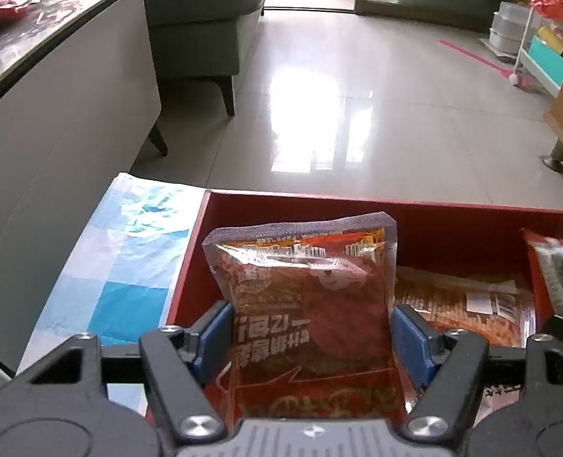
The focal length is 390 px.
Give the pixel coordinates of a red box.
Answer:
[362,207]

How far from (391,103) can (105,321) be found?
0.944m

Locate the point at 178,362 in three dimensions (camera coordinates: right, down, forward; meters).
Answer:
(-0.024, 0.031, 0.085)

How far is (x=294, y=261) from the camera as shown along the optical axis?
0.154 metres

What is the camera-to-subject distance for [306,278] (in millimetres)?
150

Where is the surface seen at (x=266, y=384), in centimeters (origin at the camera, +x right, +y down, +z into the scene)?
(-0.6, 5.8, 13.7)

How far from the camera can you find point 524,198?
0.740 metres

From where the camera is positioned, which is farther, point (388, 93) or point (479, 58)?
point (479, 58)

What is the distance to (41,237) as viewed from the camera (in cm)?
39.1

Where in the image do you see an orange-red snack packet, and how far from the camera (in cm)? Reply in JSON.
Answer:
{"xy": [307, 307], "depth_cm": 14.6}

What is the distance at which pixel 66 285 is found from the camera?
0.926 ft

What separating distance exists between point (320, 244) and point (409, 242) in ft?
0.441

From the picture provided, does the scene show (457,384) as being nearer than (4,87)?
Yes

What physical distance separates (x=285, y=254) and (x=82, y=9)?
47.7 cm

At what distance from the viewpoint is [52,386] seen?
0.066m

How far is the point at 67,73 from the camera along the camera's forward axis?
40.5cm

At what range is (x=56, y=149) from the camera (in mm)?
407

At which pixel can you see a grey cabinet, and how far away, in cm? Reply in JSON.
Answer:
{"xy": [49, 129], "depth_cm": 38.9}

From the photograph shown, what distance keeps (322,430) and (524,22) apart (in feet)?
5.483

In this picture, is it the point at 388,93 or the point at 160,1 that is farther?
the point at 388,93
